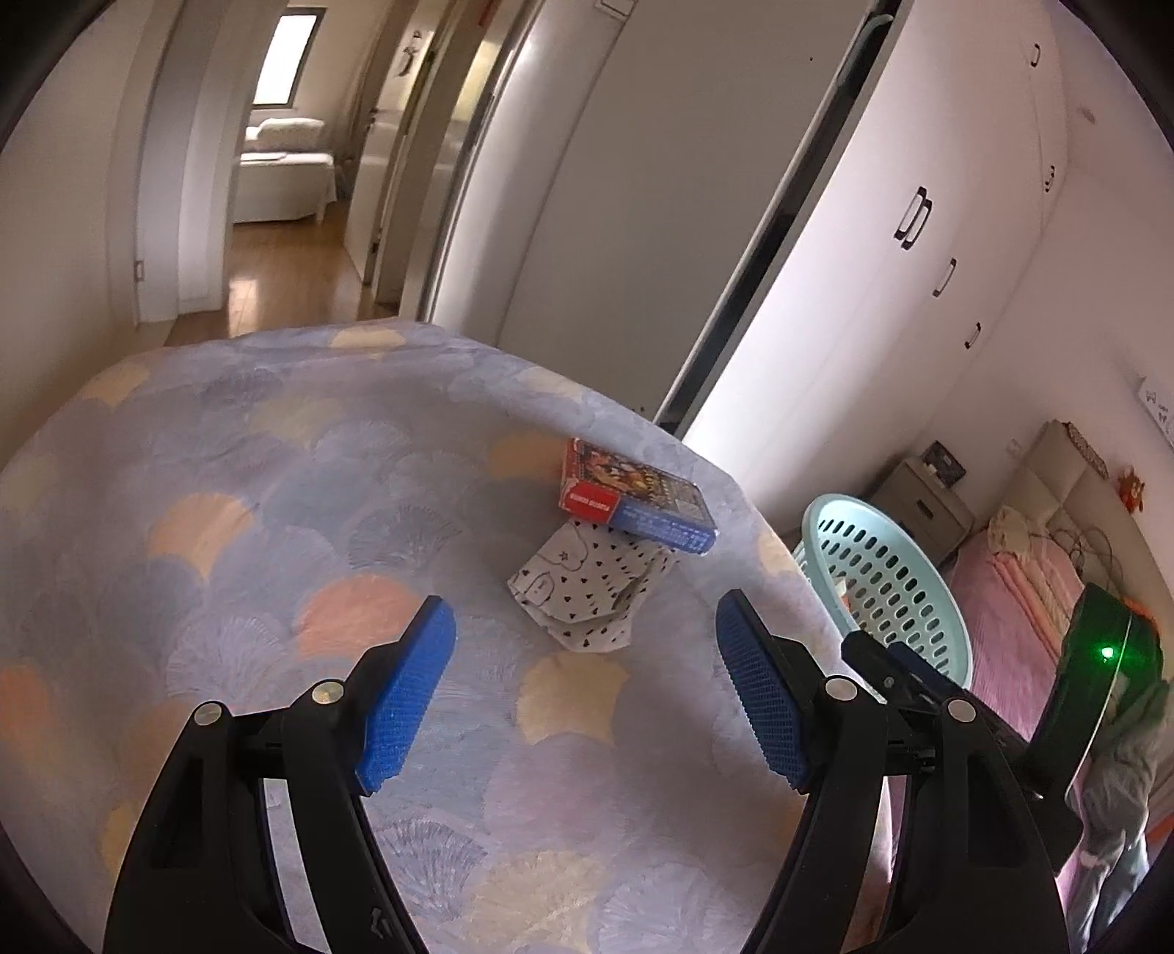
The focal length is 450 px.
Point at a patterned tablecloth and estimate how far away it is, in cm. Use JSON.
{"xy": [243, 470], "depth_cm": 17.5}
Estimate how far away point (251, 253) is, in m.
1.890
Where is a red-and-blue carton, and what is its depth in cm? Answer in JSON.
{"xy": [635, 500], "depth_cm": 22.7}
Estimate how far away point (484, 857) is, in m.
0.113
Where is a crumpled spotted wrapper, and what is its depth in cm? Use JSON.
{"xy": [588, 595], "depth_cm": 21.3}
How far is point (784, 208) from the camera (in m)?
0.446
